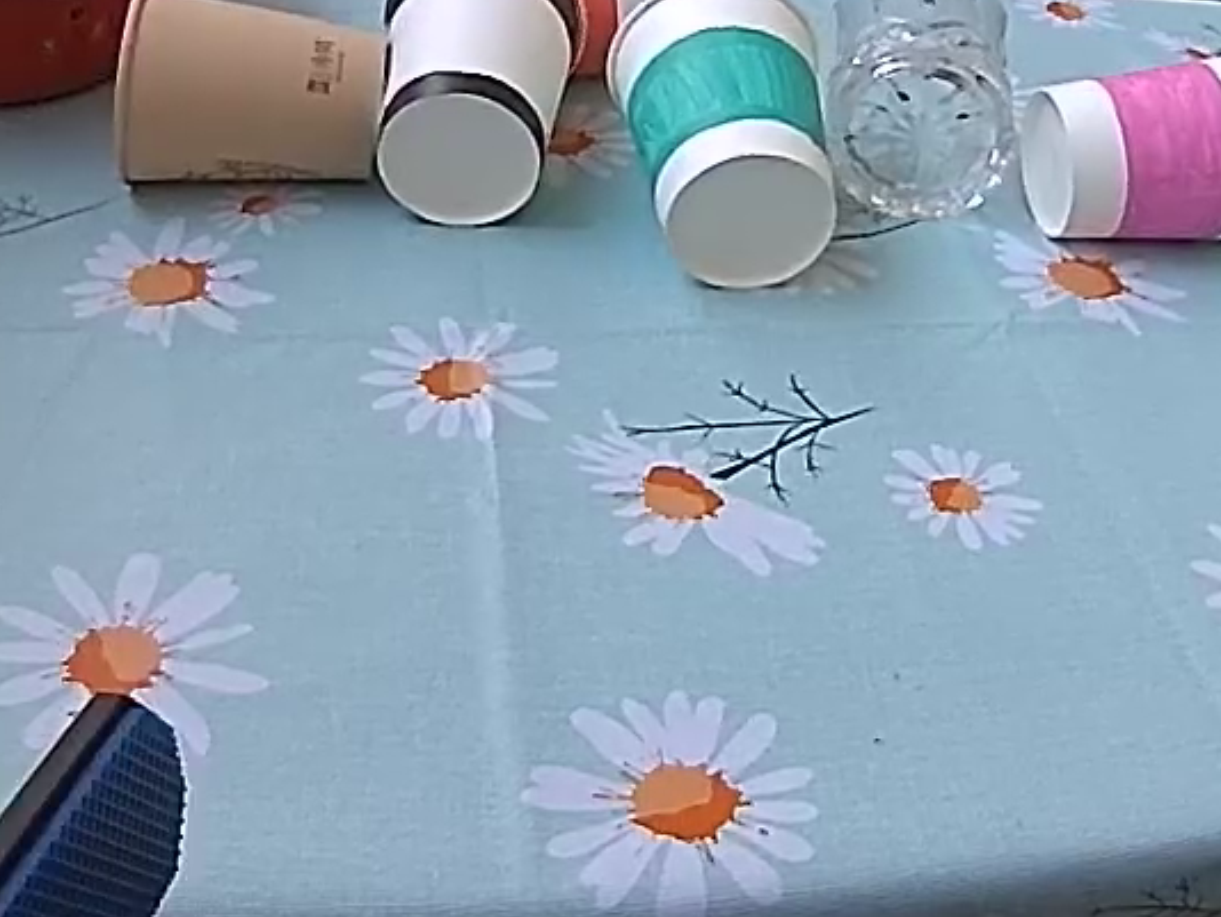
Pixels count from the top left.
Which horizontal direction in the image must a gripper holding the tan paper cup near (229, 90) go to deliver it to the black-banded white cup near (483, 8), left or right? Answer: right
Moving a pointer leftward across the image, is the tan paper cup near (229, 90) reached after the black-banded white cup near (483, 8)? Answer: yes
